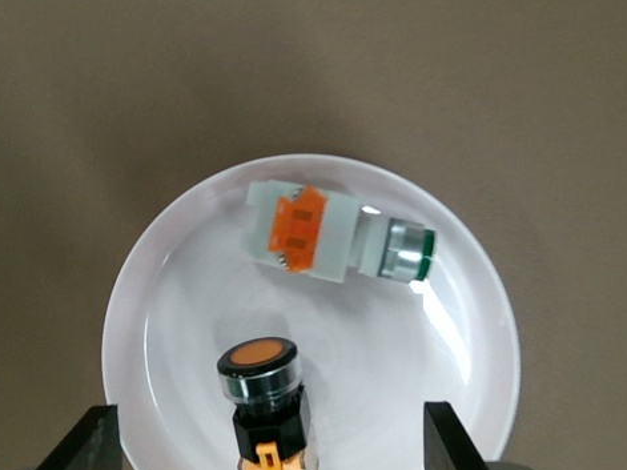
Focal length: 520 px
**Checking: how far is the spot at pixel <43, 81> from my camera right now (centimeters)?**
25.1 centimetres.

**Is the spot at pixel <128, 469> located more distant from the camera compared to the orange switch at pixel <266, 417>?**
Yes.

**The spot at pixel <43, 81> to the spot at pixel <538, 336>, how far (centimeters)?**
26.7 centimetres.

**Given the spot at pixel <5, 289> and the spot at pixel <332, 157>, return the one farther from the camera.**
The spot at pixel <5, 289>.

**Measure the orange switch at pixel <266, 417> to the spot at pixel <224, 143>, straight line. I need it in centimeters.**
12.5 centimetres.

**Using depth, how far is the small white plate at pixel <163, 301> from the spot at pixel <471, 290> (centimeters)?**
14.3 centimetres.

**Work out how far the small white plate at pixel <163, 301> is from the camera's viewpoint. I need it in centimeters.**
24.5 centimetres.

